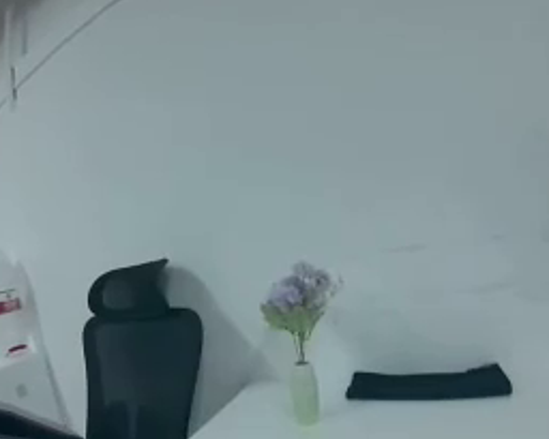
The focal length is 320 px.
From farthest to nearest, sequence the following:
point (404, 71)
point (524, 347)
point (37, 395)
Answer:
point (37, 395)
point (404, 71)
point (524, 347)

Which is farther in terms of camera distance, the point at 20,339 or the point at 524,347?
the point at 20,339

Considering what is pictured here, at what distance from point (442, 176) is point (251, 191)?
44.1 cm

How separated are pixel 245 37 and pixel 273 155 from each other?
1.119ft

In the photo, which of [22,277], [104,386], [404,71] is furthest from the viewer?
[22,277]

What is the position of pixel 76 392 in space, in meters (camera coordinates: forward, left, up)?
(1.035, 0.813, -0.671)

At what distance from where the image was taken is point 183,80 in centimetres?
91.5

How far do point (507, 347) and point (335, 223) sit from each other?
479 mm

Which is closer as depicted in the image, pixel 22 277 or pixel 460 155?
pixel 460 155

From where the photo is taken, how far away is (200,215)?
87.7 centimetres

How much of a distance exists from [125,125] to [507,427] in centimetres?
121.3

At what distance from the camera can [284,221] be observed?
2.615 ft

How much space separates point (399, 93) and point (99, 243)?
0.969 metres

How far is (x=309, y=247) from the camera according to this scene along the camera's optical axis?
2.536ft

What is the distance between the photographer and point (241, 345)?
817mm

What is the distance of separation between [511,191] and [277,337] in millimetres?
635

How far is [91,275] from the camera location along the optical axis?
101.6 centimetres

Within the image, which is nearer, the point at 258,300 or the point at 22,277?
the point at 258,300

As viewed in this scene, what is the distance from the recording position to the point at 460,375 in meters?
0.605

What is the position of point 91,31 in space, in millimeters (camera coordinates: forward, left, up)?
(1068, 639, 731)

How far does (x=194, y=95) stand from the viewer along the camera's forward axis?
90.0 cm

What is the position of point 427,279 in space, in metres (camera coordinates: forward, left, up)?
(0.678, -0.339, -0.119)

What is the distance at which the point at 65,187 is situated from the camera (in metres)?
1.074
